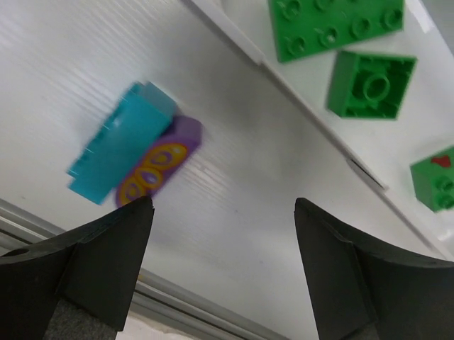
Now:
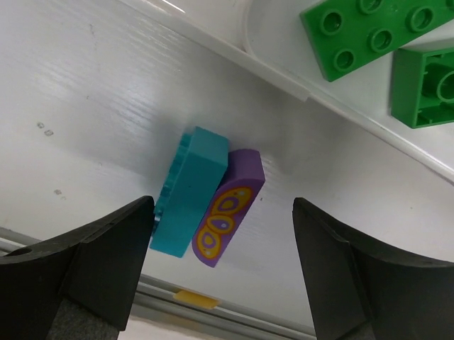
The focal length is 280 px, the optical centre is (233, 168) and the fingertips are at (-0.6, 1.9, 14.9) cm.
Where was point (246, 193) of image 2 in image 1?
[181, 152]
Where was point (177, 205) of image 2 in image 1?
[113, 146]
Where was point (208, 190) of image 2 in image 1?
[147, 139]
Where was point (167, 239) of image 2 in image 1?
[89, 182]
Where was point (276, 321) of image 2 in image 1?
[196, 303]
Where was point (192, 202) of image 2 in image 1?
[129, 146]
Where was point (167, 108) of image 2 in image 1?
[125, 57]
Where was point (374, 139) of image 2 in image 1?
[306, 122]
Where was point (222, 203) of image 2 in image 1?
[157, 156]
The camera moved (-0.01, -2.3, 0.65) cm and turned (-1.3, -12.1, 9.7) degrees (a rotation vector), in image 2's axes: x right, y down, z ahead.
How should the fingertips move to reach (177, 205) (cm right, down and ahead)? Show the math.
Match in image 1: (113, 146)
Lens distortion: small
Without the rotation = (113, 146) rotated by (1.3, 12.1, -9.7) degrees = (175, 156)
Disparity in y = 156 - 205 = -49 px
Pixels from centre = 156 - 168 = -12 px
Depth = (focal length * move down - pixels from centre * move ahead) / disparity = (280 * (-2.3) - (-12) * 0.65) / (-49) = (-644 - (-7.8)) / (-49) = -636.2 / (-49) = 13.0 cm
Right of the camera = (x - centre x) * depth / focal length = (177 - 233) * 13.0 / 280 = -2.6 cm
Down from the camera = (y - centre y) * depth / focal length = (205 - 168) * 13.0 / 280 = 1.7 cm
Offset = (right, down, depth) - fingertips = (-2.6, 1.7, 13.0) - (-0.6, 1.9, 14.9) = (-2.0, -0.2, -1.9) cm
Between the fingers? maybe
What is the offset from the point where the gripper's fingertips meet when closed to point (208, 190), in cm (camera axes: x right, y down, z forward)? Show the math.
Match in image 1: (147, 139)
Lens distortion: small
Without the rotation = (147, 139) rotated by (1.3, 12.1, -9.7) degrees = (204, 143)
Disparity in y = 143 - 190 = -47 px
Pixels from centre = 143 - 168 = -25 px
Depth = (focal length * move down - pixels from centre * move ahead) / disparity = (280 * (-2.3) - (-25) * 0.65) / (-47) = (-644 - (-16.25)) / (-47) = -627.75 / (-47) = 13.4 cm
Right of the camera = (x - centre x) * depth / focal length = (208 - 233) * 13.4 / 280 = -1.2 cm
Down from the camera = (y - centre y) * depth / focal length = (190 - 168) * 13.4 / 280 = 1.1 cm
Offset = (right, down, depth) - fingertips = (-1.2, 1.1, 13.4) - (-0.6, 1.9, 14.9) = (-0.6, -0.8, -1.5) cm
Between the fingers? maybe
